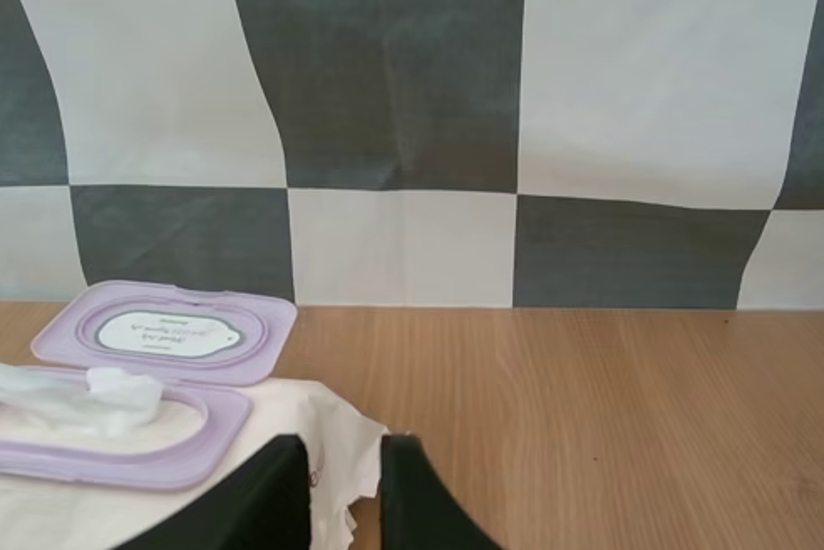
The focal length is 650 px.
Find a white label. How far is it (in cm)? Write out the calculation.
Position in the image: (153, 334)
Opposite edges: (101, 327), (238, 341)
Apparent size = sqrt((238 - 101)**2 + (341 - 327)**2) = 138 px
Real size ~ 6.6 cm
Depth = focal length * real size / apparent size = 650 * 6.6 / 138 = 31.1 cm
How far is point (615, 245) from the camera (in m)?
0.442
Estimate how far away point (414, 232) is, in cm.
45.0
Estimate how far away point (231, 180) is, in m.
0.447
